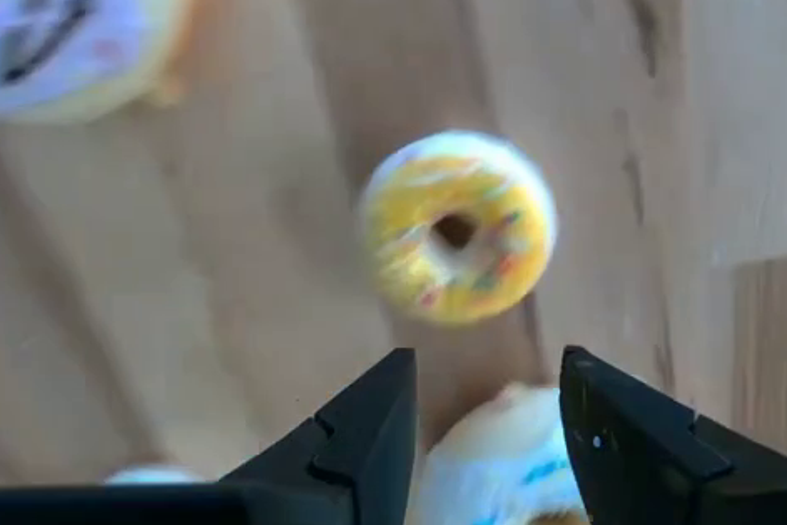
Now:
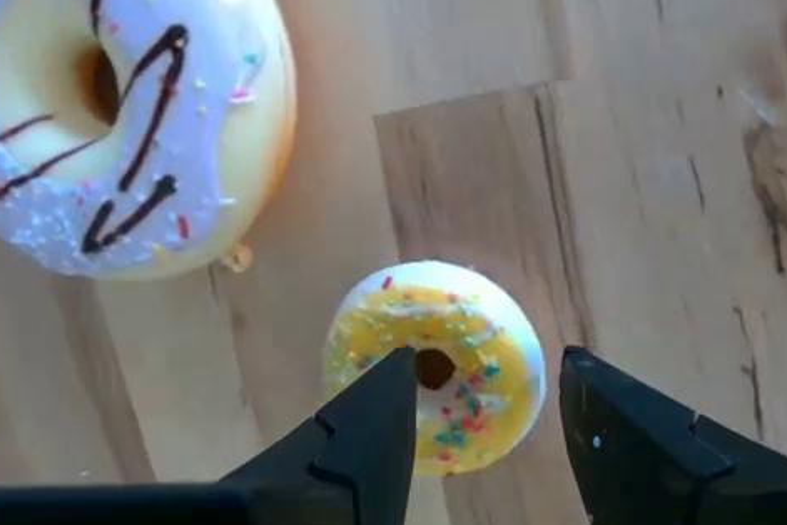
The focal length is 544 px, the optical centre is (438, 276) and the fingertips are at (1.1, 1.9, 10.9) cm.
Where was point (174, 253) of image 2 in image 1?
[100, 82]
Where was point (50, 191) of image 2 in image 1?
out of view
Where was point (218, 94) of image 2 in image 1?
out of view
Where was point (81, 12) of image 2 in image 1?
out of view
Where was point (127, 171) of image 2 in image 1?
out of view
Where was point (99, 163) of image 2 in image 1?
out of view
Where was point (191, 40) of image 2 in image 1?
out of view
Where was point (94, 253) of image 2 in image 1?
[10, 86]
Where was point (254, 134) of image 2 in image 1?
out of view
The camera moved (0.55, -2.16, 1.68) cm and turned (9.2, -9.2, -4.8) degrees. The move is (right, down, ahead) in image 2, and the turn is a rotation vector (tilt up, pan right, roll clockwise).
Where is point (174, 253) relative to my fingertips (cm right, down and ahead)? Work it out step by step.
In image 1: (100, 82)
Lens distortion: small
Corrected for the turn = (100, 82) rotated by (-9.2, 9.2, 4.8) degrees = (234, 166)
Disparity in y = 166 - 253 = -87 px
Pixels from centre = 166 - 276 = -110 px
Depth = (focal length × move down - pixels from centre × move ahead) / disparity = (544 × (-2.16) - (-110) × 1.68) / (-87) = (-1175.04 - (-184.8)) / (-87) = -990.24 / (-87) = 11.4 cm
Right of the camera = (x - centre x) × depth / focal length = (174 - 438) × 11.4 / 544 = -5.5 cm
Down from the camera = (y - centre y) × depth / focal length = (253 - 276) × 11.4 / 544 = -0.5 cm
From the fingertips = (right, down, depth) - fingertips = (-5.5, -0.5, 11.4) - (1.1, 1.9, 10.9) = (-6.6, -2.4, 0.5) cm
If I closed now, would that point be between the fingertips? no
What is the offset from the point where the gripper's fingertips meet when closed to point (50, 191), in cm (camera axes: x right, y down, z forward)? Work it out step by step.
In image 1: out of view, so can't triangulate
Depth by eye ≈ 10.8 cm
Right of the camera = (x - centre x) × depth / focal length = (50 - 438) × 10.8 / 544 = -7.7 cm
Down from the camera = (y - centre y) × depth / focal length = (191 - 276) × 10.8 / 544 = -1.7 cm
From the fingertips = (right, down, depth) - fingertips = (-7.7, -1.7, 10.8) - (1.1, 1.9, 10.9) = (-8.8, -3.6, -0.1) cm
If I closed now, would that point be between the fingertips? no
